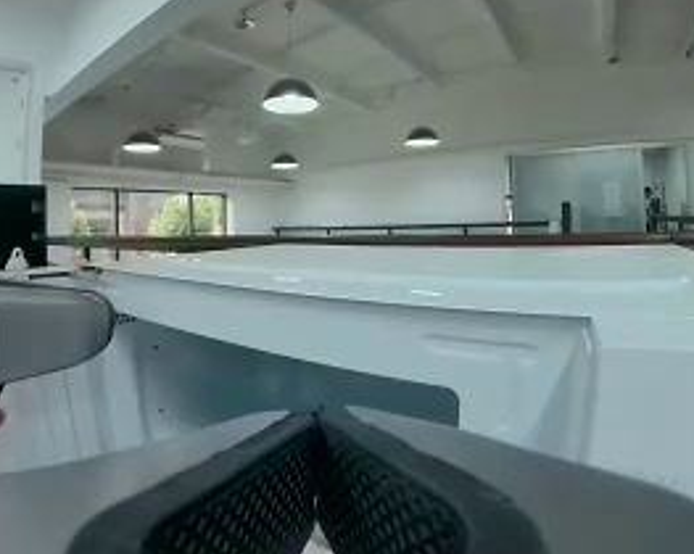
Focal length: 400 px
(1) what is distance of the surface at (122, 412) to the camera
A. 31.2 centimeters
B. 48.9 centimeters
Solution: A. 31.2 centimeters
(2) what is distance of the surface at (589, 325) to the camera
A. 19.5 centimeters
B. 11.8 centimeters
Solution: B. 11.8 centimeters
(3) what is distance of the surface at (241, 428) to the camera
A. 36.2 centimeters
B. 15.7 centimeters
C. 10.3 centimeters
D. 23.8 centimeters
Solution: C. 10.3 centimeters
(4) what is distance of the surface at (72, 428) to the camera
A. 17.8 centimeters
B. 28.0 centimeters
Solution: B. 28.0 centimeters
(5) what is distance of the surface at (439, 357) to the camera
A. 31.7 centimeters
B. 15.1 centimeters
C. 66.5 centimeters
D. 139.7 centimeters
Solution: B. 15.1 centimeters
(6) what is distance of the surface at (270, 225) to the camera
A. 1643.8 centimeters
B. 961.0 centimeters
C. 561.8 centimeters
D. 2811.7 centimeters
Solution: C. 561.8 centimeters
